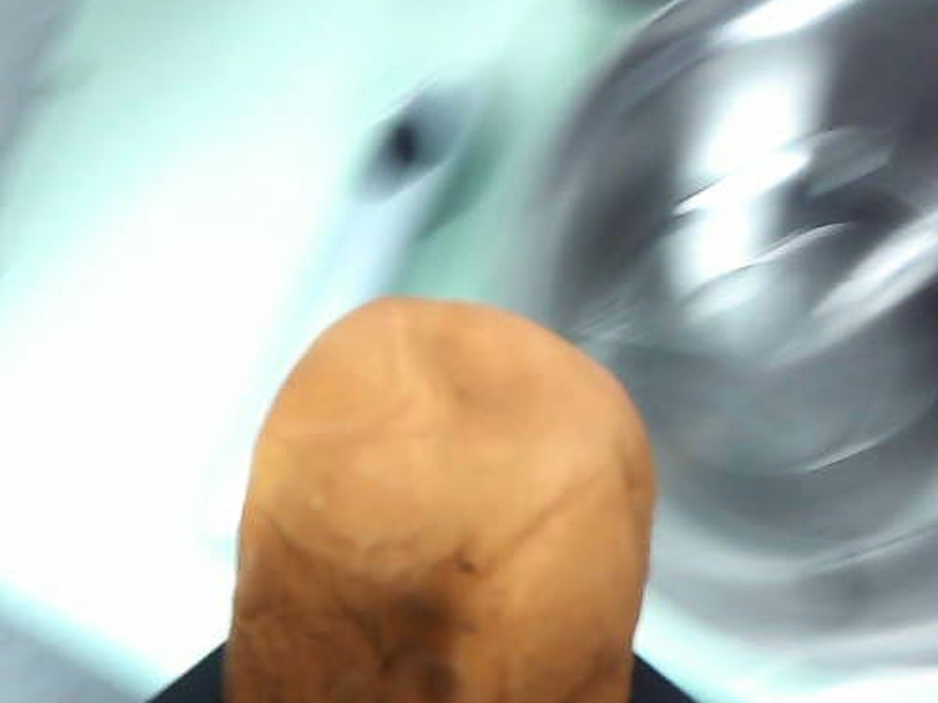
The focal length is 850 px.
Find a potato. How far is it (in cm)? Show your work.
Position in the image: (436, 603)
Endpoints: (236, 591), (634, 634)
Size in the image = sqrt((634 - 236)^2 + (634 - 591)^2) = 400 px
Real size ≈ 4.4 cm
Depth = focal length * real size / size in the image = 850 * 4.4 / 400 = 9.4 cm
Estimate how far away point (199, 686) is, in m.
0.101
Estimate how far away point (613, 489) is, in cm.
9.4
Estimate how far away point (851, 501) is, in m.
0.240
